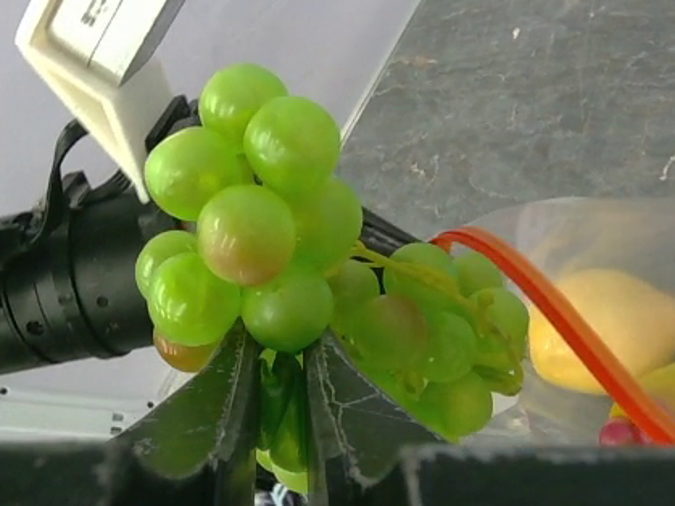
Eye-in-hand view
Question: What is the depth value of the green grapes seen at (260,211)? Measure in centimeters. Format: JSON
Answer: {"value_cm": 11.3}

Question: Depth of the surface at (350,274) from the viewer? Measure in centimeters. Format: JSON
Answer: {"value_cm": 14.2}

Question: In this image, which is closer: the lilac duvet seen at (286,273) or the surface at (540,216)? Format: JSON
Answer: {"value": null}

